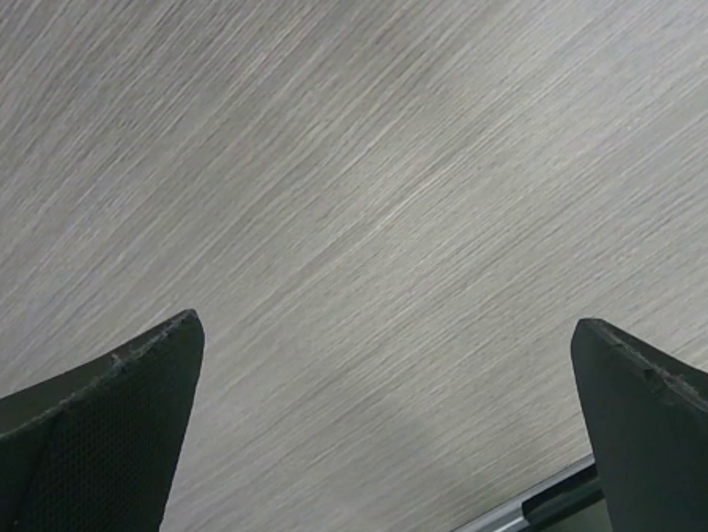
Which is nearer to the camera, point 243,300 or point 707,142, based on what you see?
point 707,142

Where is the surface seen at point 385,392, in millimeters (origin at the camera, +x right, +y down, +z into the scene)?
(21, 82, 407)

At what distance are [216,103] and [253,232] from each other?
7.5cm

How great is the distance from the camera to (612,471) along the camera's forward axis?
0.392ft

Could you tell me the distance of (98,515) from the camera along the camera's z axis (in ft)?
0.325

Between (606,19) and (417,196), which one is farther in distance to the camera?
(417,196)

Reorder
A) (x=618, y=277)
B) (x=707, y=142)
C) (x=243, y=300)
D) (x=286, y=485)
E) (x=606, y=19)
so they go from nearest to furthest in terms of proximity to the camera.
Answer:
(x=606, y=19) < (x=707, y=142) < (x=618, y=277) < (x=243, y=300) < (x=286, y=485)

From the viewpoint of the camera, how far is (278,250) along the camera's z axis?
36.1cm

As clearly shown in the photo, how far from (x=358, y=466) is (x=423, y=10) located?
12.09 inches

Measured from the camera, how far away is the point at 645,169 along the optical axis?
31.3 cm

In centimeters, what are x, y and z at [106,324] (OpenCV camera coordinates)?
(-15.4, 3.6, 40.1)

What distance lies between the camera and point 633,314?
1.176 ft

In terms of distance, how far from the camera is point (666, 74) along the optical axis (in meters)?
0.288

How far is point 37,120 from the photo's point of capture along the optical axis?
0.338 m

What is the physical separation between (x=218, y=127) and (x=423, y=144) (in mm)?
108

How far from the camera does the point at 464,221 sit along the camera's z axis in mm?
340

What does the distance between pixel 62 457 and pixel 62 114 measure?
29.1cm

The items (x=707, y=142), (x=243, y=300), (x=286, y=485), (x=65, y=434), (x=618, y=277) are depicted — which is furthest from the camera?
(x=286, y=485)

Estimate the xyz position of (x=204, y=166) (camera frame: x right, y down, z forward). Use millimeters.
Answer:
(-80, -54, 341)

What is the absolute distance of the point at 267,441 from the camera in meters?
0.439

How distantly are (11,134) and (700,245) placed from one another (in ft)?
1.255

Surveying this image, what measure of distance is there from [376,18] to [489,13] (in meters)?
0.054

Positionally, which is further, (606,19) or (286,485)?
(286,485)
